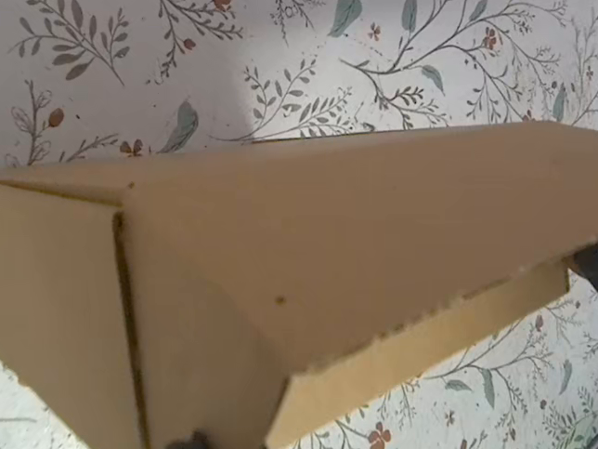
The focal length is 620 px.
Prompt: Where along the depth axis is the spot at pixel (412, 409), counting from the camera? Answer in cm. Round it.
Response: approximately 42 centimetres

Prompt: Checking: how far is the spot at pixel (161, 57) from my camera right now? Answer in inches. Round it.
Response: approximately 11 inches

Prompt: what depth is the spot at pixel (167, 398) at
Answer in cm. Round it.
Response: approximately 11 centimetres

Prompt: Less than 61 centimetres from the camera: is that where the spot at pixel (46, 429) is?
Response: yep

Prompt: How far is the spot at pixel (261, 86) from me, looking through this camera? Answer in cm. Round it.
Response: approximately 32 centimetres

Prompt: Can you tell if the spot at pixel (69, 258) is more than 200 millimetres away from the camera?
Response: nope

